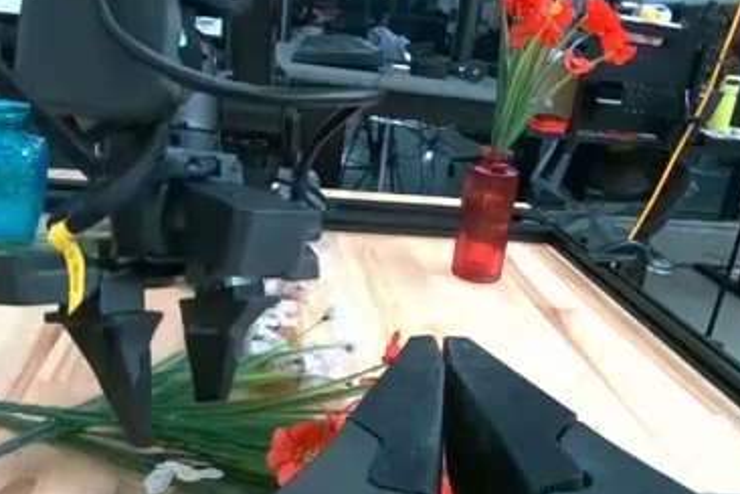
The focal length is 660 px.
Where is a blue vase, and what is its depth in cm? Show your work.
Location: (3, 171)
Edges: (3, 100), (3, 239)
Size in pixels = 239 - 100 = 139 px
Physical size ≈ 12.5 cm
Depth = focal length · physical size / size in pixels = 660 · 12.5 / 139 = 59.4 cm
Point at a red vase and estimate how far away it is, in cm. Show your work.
Location: (486, 221)
Edges: (472, 282), (497, 151)
Size in pixels = √((497 - 472)² + (282 - 151)²) = 133 px
Physical size ≈ 13.3 cm
Depth = focal length · physical size / size in pixels = 660 · 13.3 / 133 = 66.0 cm
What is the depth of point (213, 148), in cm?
34.0
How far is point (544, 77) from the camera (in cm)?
59.7
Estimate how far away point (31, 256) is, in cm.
26.4
